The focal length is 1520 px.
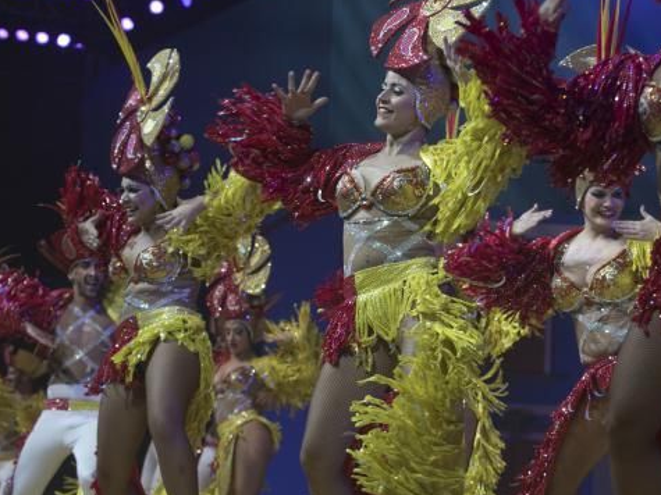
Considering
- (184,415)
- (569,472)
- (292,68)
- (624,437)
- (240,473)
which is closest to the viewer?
(624,437)

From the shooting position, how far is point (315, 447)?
4638 mm

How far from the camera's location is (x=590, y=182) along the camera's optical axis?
197 inches

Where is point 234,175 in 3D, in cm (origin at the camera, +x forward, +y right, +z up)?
(561, -35, 26)

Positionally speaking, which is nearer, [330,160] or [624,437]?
[624,437]

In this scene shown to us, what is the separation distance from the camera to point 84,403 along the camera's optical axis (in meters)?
6.68

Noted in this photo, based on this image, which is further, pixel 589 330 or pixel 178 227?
pixel 178 227

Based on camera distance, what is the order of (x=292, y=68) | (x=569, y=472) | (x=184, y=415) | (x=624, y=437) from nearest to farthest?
1. (x=624, y=437)
2. (x=569, y=472)
3. (x=184, y=415)
4. (x=292, y=68)

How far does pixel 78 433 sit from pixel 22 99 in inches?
224

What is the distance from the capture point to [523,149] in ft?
13.4

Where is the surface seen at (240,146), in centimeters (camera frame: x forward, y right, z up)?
(520, -31, 34)

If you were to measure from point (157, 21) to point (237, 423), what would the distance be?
428cm

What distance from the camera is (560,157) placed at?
12.2ft

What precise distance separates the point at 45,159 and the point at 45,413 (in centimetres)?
539

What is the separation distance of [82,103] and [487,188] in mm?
7993

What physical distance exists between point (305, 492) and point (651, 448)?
7.00 m

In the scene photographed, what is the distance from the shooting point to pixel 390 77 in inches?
194

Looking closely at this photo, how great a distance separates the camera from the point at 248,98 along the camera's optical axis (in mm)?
5256

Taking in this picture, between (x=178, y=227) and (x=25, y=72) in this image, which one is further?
(x=25, y=72)

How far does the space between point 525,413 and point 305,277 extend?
1818mm

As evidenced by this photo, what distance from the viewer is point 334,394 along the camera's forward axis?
4641 millimetres

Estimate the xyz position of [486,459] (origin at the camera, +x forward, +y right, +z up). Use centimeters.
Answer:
(513, 53, -72)

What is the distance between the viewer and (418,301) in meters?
4.55
